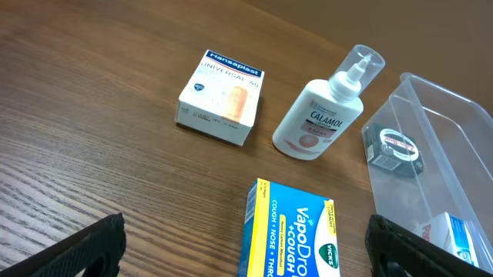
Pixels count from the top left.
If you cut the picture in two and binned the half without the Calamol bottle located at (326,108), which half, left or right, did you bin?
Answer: left
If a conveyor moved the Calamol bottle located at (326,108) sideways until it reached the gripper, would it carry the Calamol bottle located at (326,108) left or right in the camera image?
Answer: left
